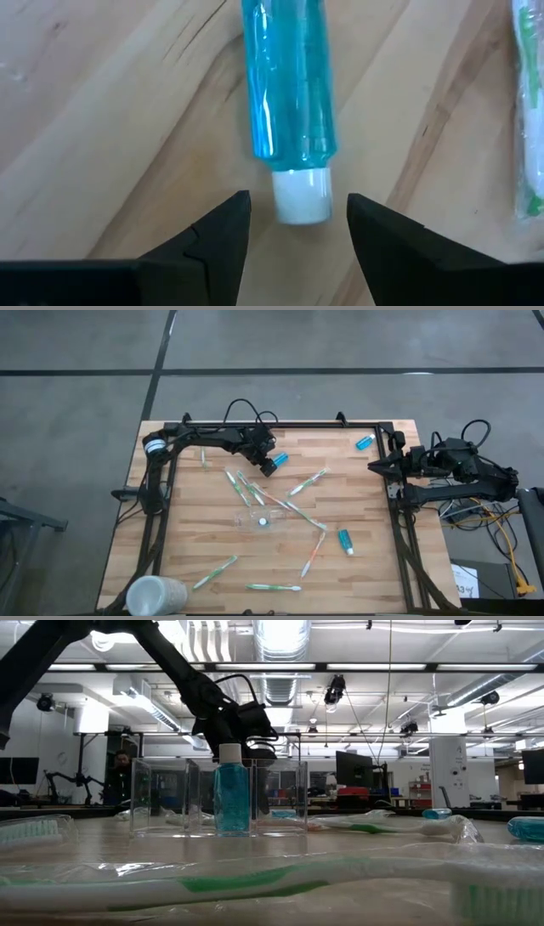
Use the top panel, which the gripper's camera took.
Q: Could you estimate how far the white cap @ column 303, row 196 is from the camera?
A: It's 10.2cm away.
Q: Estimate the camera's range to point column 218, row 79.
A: It's roughly 11.0cm from the lens.
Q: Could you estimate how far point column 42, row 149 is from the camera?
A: Close to 9.2cm.
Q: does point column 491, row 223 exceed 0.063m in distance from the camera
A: Yes.
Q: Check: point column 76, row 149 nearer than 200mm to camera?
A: Yes.
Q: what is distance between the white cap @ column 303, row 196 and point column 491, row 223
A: Just about 11.9cm.
